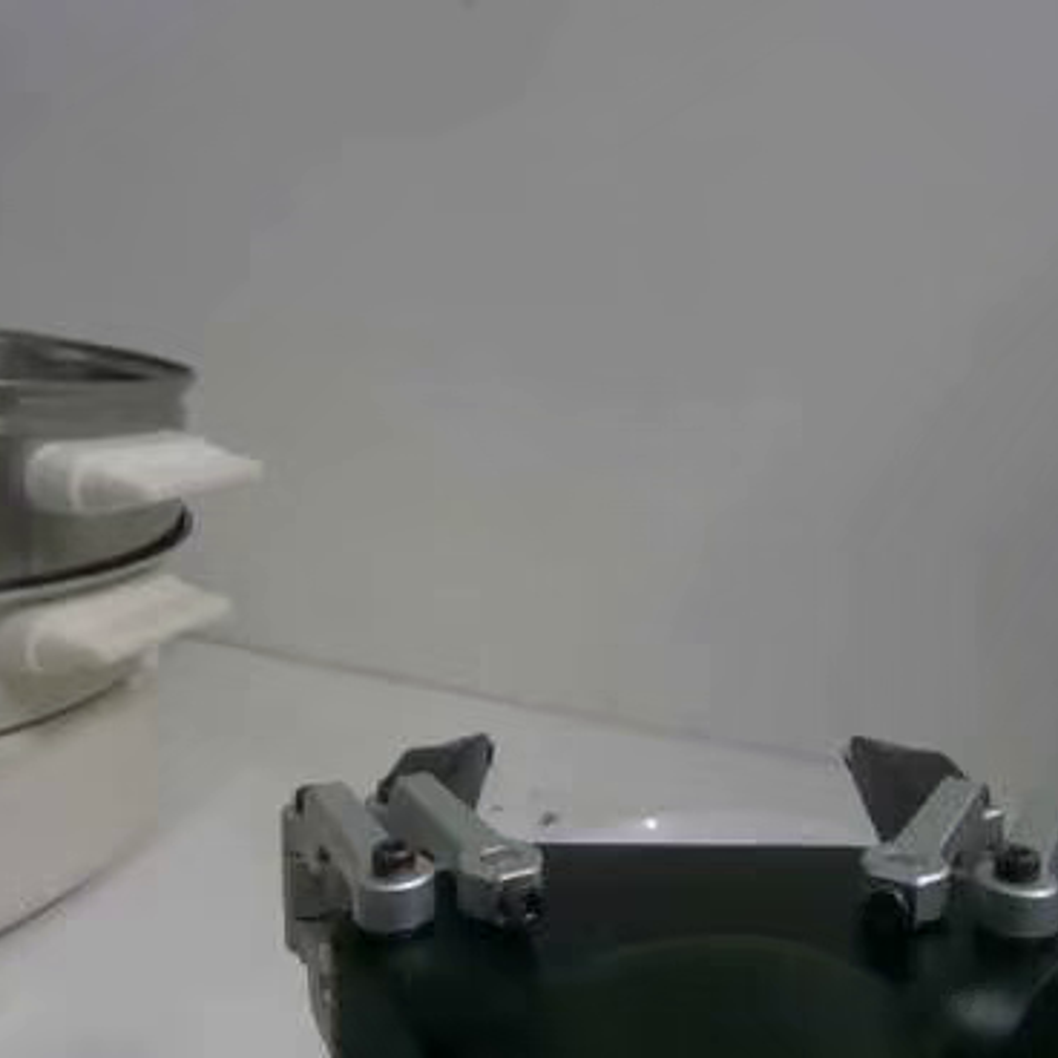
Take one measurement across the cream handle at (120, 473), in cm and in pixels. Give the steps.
Real size ≈ 9.5 cm
Opposite edges: (26, 482), (258, 461)
Size in the image = √((258 - 26)² + (482 - 461)²) = 233 px
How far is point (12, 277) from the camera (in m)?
0.685
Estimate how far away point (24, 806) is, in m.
0.360
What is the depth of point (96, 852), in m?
0.407
